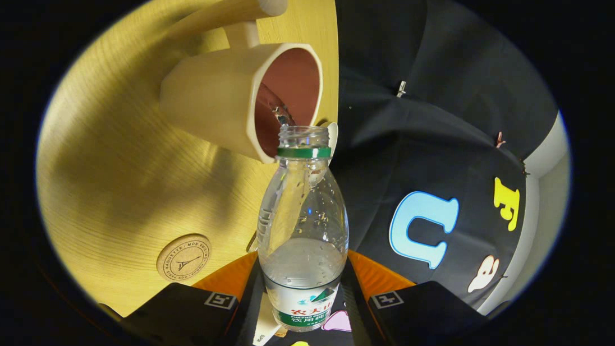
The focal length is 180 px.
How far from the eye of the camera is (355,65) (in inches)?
29.81

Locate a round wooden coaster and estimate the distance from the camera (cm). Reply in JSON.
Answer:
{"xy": [184, 258], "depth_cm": 23.8}

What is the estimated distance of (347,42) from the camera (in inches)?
25.32

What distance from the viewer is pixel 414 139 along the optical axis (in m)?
0.731

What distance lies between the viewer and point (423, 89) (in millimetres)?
687

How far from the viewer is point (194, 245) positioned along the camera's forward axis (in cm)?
26.1

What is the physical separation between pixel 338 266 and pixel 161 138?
0.748 ft

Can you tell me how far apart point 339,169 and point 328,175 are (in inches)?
23.93

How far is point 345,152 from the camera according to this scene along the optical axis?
74.0 centimetres

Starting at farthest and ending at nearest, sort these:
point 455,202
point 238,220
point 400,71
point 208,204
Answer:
point 400,71, point 455,202, point 238,220, point 208,204

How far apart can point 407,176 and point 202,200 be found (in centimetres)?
67.6

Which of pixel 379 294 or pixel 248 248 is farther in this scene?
pixel 248 248

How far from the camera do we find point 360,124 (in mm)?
814

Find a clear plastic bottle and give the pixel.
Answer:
(303, 220)

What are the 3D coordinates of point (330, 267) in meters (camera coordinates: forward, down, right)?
(0.098, 0.066, 0.014)

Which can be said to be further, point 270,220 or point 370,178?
point 370,178

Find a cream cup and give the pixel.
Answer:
[239, 100]

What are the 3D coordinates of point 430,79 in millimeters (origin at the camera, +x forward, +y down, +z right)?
(615, -516, 583)

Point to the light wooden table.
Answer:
(110, 164)

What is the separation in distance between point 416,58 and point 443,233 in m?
0.851

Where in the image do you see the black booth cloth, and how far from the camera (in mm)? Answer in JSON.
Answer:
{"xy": [425, 135], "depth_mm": 735}

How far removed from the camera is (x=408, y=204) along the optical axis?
0.585 meters
